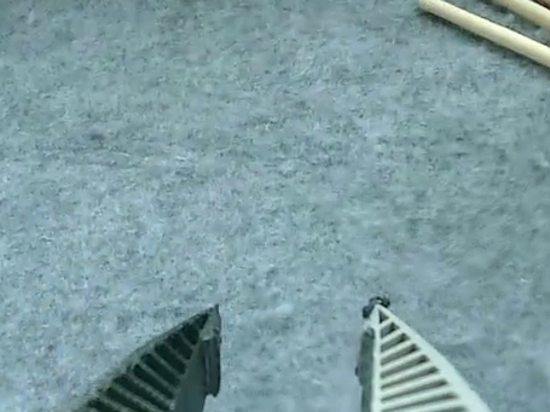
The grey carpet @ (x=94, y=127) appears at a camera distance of 22.2 centimetres.
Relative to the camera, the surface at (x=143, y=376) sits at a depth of 10.0 centimetres.
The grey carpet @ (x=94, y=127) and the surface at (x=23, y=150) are 3.2 centimetres apart.
